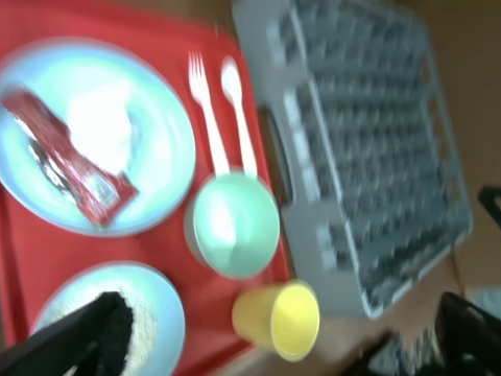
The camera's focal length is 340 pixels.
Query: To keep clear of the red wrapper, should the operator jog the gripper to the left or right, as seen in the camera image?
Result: Right
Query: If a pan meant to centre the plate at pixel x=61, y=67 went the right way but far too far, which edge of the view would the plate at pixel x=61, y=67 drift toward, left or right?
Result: Right
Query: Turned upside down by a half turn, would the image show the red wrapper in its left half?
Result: No
